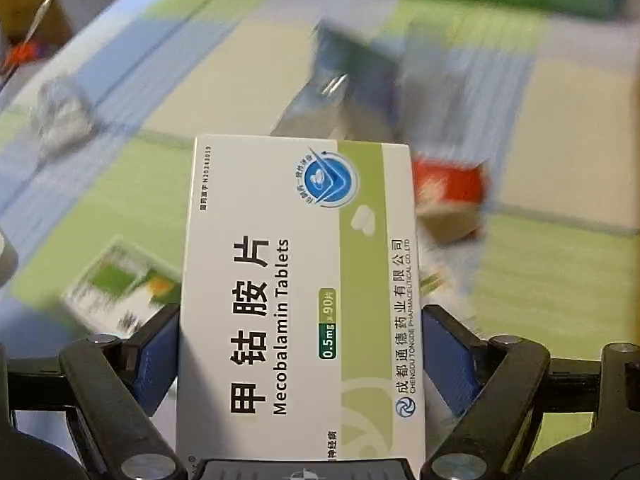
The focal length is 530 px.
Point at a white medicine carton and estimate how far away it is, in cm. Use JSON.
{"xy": [302, 325], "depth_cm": 12.9}
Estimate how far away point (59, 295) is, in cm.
31.4
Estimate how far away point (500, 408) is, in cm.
7.0
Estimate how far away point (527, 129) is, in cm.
34.9
